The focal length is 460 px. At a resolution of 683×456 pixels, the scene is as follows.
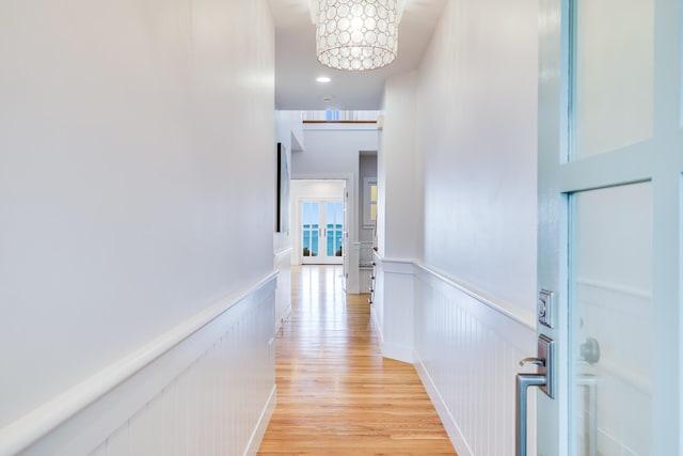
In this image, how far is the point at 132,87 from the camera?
0.97 metres

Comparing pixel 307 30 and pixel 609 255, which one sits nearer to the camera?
pixel 609 255

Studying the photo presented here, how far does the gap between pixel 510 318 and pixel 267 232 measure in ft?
5.18

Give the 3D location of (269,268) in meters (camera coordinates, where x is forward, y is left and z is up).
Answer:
(2.83, 0.45, -0.25)

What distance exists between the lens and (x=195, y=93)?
138 cm

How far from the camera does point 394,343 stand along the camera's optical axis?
13.0 ft

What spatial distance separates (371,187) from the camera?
29.5 ft

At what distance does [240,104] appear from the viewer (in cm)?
199

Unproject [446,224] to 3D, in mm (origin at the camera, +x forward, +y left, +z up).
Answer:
(2734, -631, 19)

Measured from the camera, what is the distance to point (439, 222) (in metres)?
2.99

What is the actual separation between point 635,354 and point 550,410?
0.82 feet

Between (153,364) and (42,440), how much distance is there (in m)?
0.39

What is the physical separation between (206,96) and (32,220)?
93 cm

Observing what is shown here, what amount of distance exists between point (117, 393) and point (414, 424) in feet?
7.06

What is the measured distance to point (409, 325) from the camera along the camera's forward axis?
154 inches

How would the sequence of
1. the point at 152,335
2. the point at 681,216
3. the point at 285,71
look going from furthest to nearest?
1. the point at 285,71
2. the point at 152,335
3. the point at 681,216

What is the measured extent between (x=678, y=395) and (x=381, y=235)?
398 cm

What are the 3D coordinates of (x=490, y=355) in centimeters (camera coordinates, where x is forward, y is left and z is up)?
(183, -60, -51)

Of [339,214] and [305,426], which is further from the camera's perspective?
[339,214]

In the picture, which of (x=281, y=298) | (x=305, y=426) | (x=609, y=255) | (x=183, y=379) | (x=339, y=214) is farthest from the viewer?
(x=339, y=214)

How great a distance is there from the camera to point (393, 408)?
290 centimetres

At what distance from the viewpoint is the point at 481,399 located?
193 centimetres

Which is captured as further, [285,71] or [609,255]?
[285,71]
